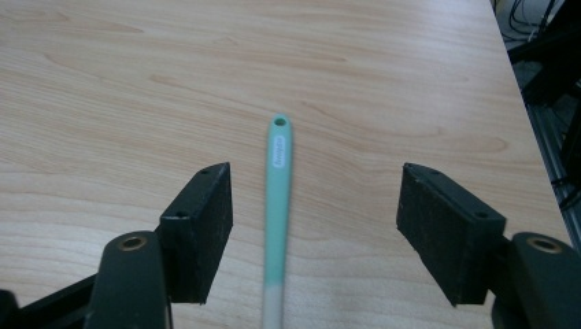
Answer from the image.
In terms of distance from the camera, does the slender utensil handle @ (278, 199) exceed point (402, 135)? no
